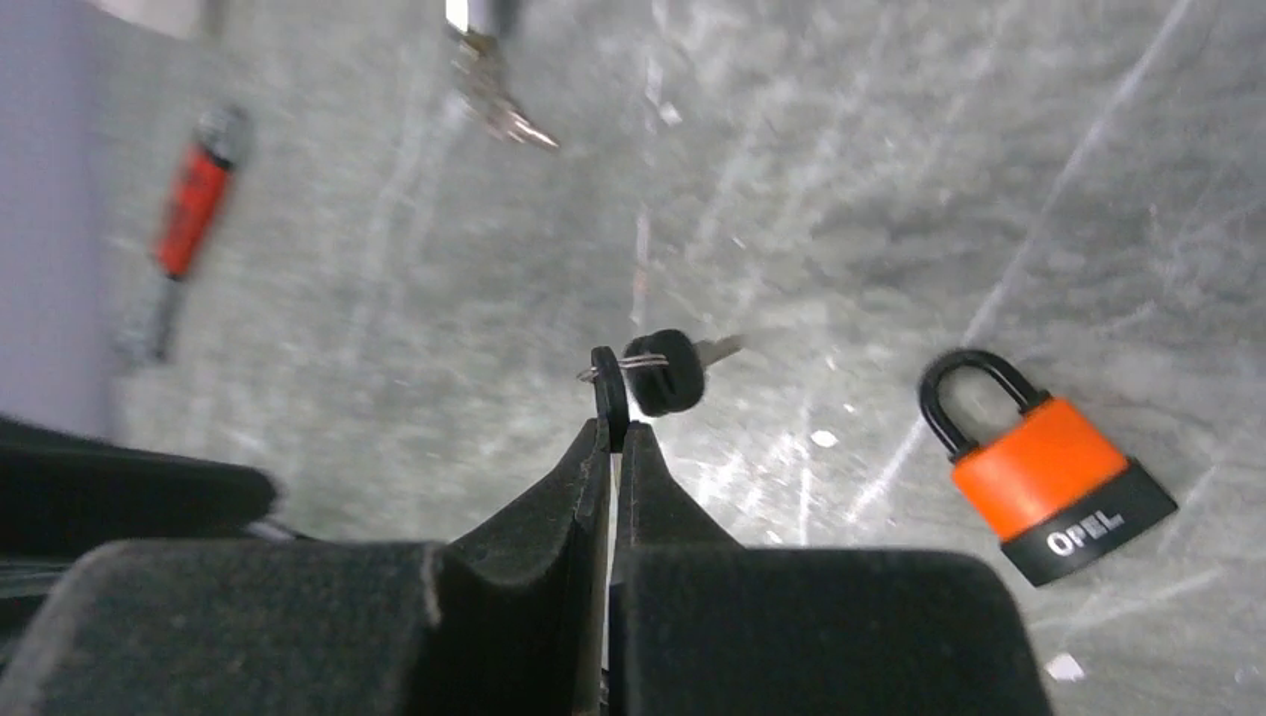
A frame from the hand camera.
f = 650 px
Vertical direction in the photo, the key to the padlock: down.
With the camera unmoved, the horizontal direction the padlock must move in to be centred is left.
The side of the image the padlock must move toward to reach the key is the left.
